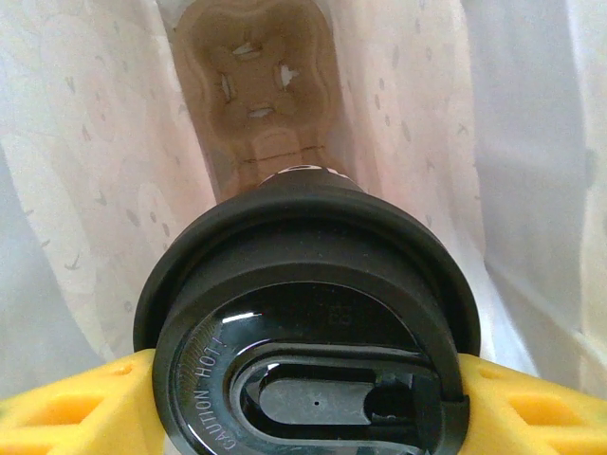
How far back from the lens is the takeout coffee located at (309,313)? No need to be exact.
3 inches
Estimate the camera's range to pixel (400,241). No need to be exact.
3 inches
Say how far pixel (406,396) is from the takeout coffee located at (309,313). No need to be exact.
1 inch
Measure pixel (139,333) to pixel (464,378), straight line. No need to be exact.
3 inches
